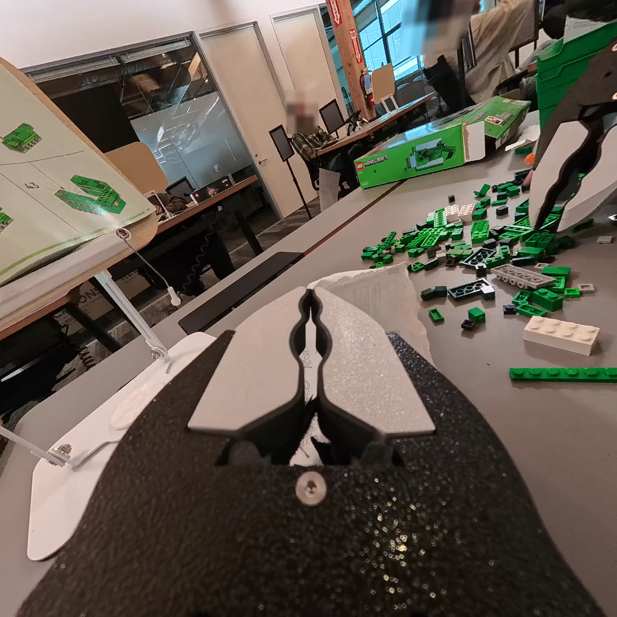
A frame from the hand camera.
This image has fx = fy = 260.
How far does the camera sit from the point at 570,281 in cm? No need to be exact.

20

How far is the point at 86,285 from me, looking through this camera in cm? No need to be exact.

320

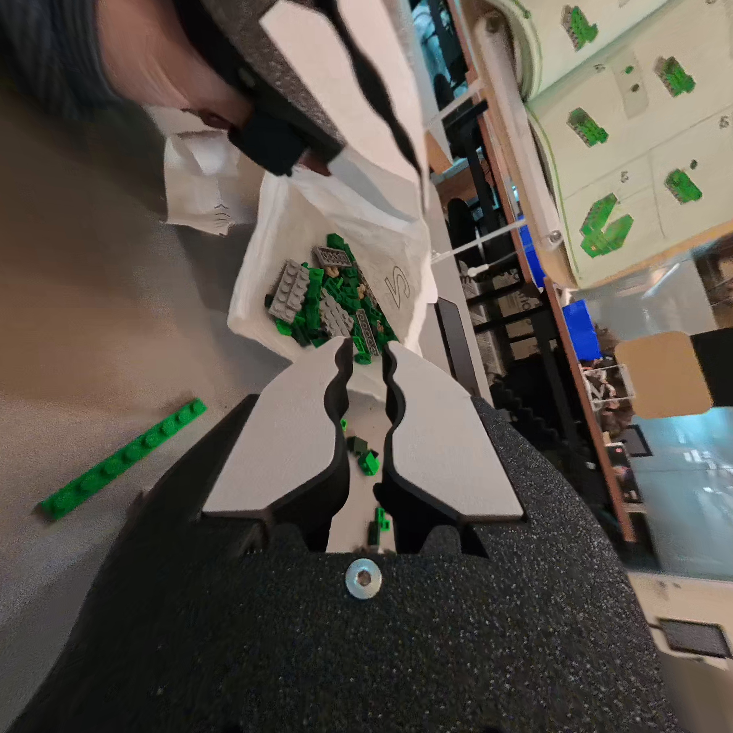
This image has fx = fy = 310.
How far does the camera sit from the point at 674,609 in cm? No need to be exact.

289

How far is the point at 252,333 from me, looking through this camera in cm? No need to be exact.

18

